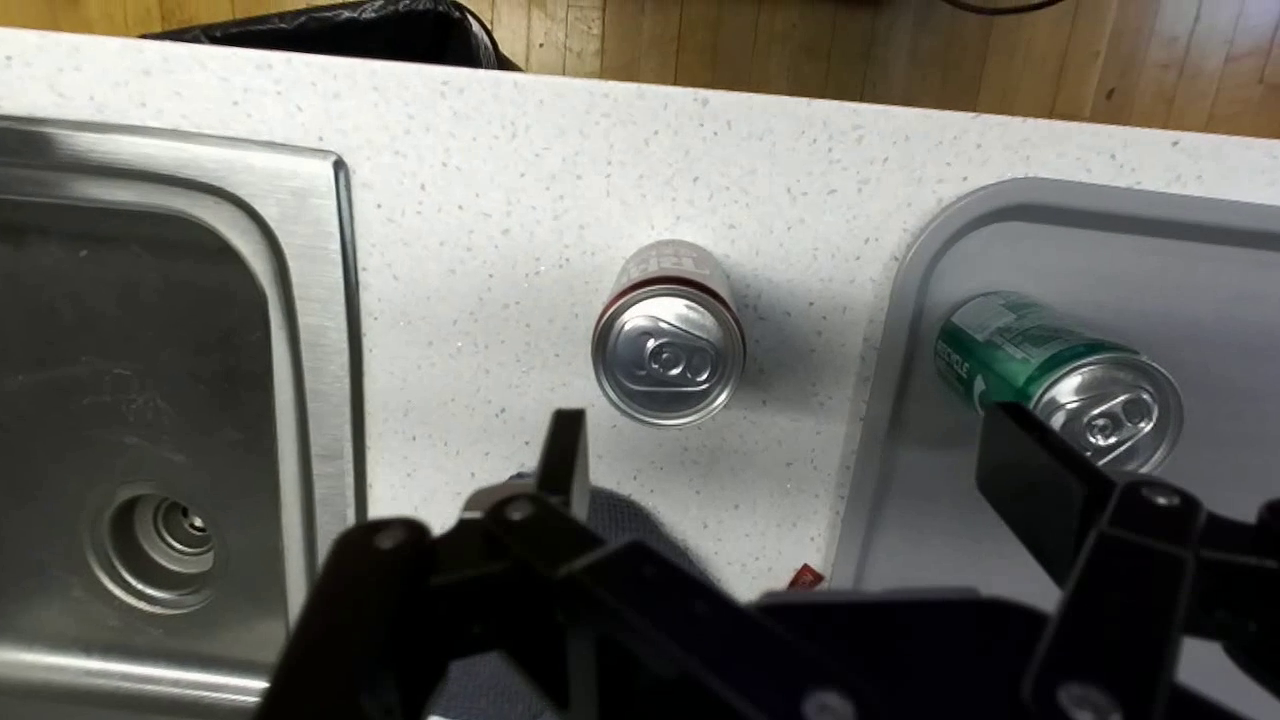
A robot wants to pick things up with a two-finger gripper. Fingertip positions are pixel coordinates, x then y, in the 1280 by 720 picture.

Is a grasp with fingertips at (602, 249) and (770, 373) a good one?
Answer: Yes

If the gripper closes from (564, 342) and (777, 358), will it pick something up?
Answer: Yes

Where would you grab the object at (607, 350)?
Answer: [[574, 321], [769, 345]]

